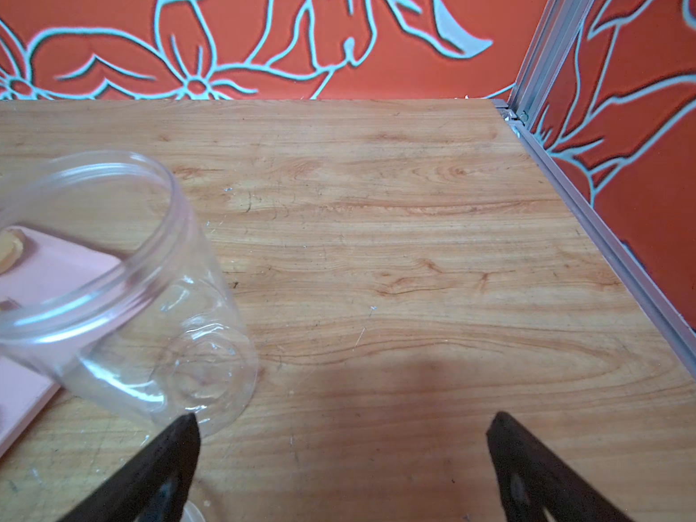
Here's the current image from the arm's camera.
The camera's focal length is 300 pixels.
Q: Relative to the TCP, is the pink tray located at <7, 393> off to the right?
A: no
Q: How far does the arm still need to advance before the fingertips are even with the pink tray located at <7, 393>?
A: approximately 5 centimeters
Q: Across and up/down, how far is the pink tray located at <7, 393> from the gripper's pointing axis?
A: left by 19 centimeters, then down by 5 centimeters
